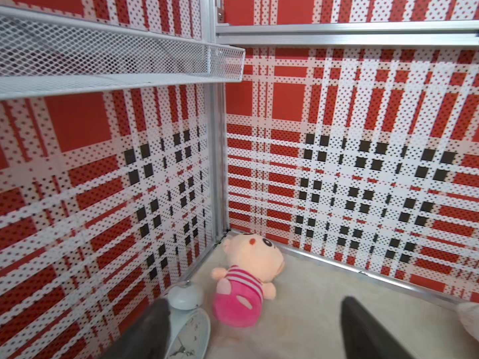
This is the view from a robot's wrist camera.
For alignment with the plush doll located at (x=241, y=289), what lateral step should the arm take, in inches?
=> 0.8 in to the left
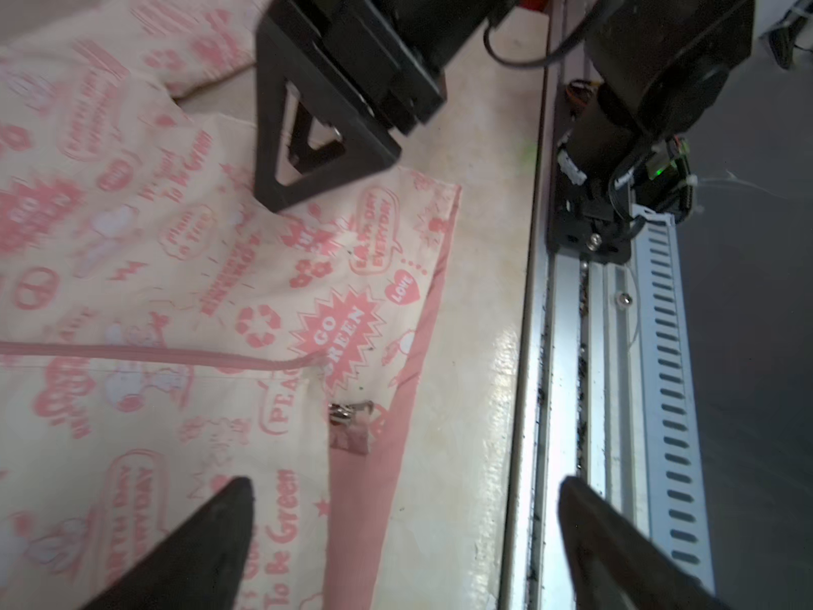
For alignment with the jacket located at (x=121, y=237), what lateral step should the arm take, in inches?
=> 8.1 in to the left
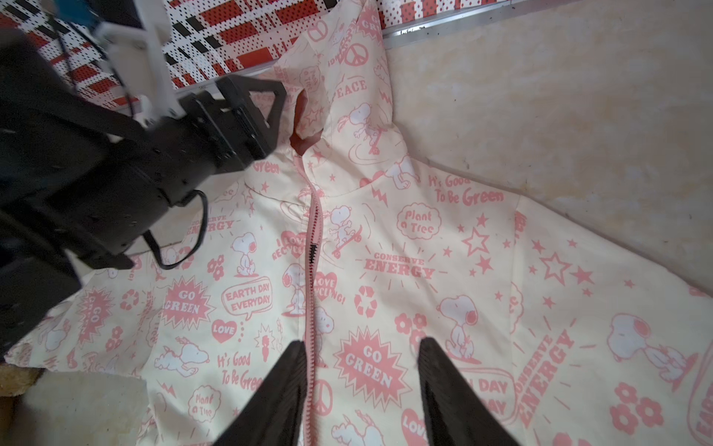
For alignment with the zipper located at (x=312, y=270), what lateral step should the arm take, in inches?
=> 2.2 in to the left
